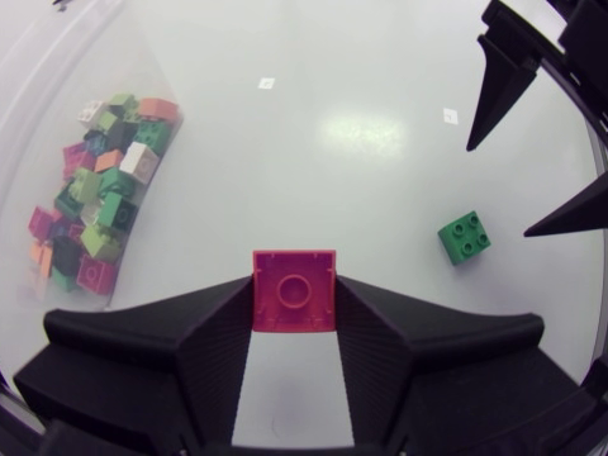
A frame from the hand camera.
closest between the spot at [132, 74] and the spot at [540, 179]:
The spot at [132, 74]
the spot at [305, 129] depth from viewpoint:
10.1 inches
true distance the spot at [132, 162] to the spot at [322, 426]:
10.8 inches
farther from camera (the spot at [466, 48] vs the spot at [240, 313]):
The spot at [466, 48]
the spot at [132, 162] z-depth:
8.7 inches
distance from camera to the spot at [322, 426]:
7.4 inches
